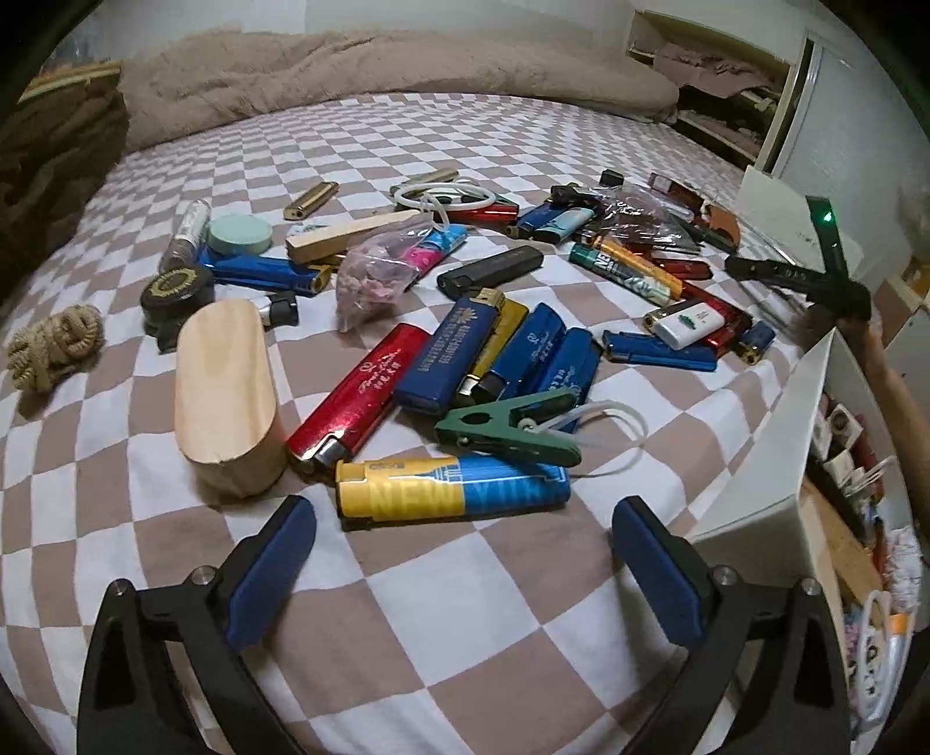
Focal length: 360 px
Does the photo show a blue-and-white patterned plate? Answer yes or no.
no
